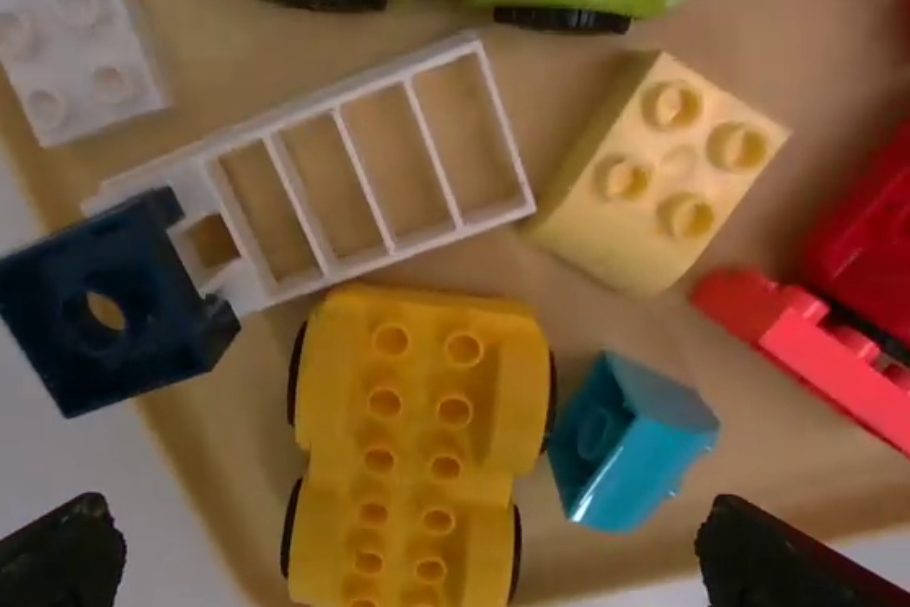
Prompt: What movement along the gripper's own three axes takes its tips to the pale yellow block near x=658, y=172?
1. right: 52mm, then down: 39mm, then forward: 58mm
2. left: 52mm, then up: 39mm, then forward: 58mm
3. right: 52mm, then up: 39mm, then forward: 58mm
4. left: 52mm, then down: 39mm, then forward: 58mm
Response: 3

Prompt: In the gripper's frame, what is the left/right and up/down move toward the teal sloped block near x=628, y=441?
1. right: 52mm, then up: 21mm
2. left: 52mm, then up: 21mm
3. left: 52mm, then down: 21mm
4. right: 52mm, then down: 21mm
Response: 4

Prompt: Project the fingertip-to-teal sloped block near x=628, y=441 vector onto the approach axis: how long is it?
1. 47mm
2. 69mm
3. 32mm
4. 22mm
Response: 1

